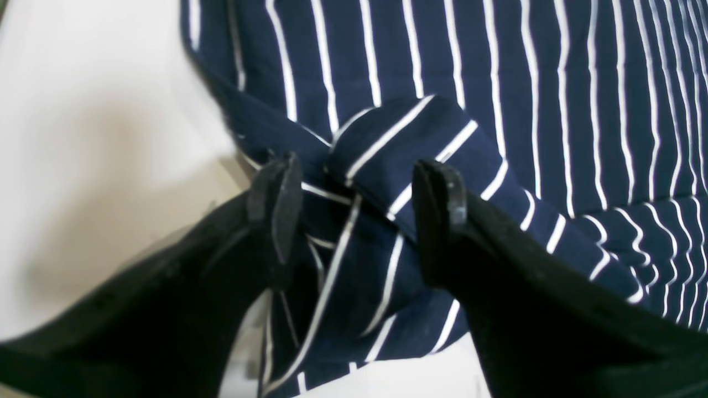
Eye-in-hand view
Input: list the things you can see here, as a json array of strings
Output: ["striped cloth", "gripper fingers", "pale surface"]
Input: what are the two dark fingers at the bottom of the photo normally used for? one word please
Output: gripping
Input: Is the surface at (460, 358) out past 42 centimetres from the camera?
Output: No.
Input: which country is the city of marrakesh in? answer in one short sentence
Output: marrakesh is in morocco.
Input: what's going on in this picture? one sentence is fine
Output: a robot gripper's two dark fingers are at a crumpled navy fabric with white stripes, which is lying on a pale surface.
